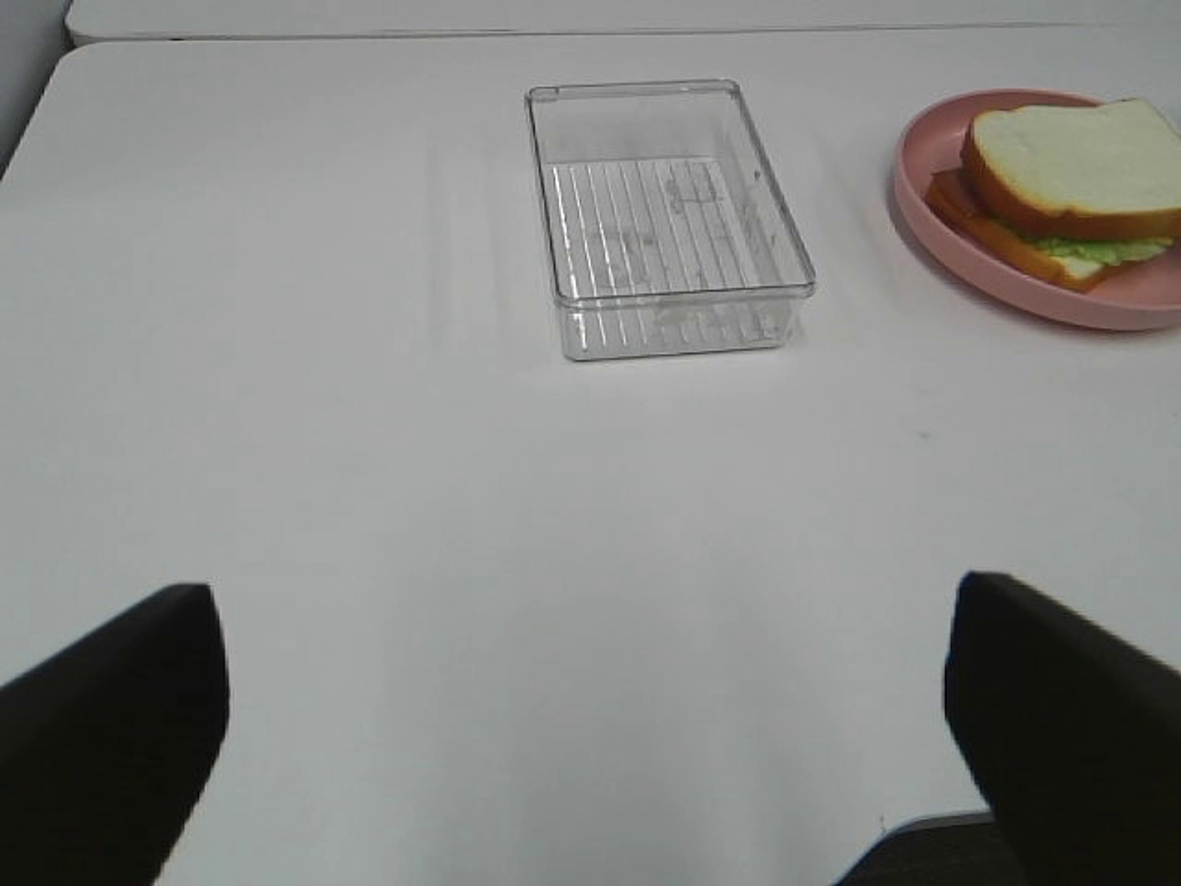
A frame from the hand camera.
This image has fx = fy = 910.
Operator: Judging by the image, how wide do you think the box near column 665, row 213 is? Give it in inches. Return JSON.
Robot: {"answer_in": 5.6}
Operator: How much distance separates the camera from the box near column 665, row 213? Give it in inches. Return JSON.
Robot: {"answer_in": 22.2}
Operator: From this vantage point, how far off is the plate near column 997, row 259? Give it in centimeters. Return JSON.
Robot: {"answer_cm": 53.8}
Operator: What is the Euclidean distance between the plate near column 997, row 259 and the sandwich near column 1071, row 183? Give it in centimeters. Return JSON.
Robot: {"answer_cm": 5.5}
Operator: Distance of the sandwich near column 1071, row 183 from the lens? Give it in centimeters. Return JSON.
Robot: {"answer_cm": 50.7}
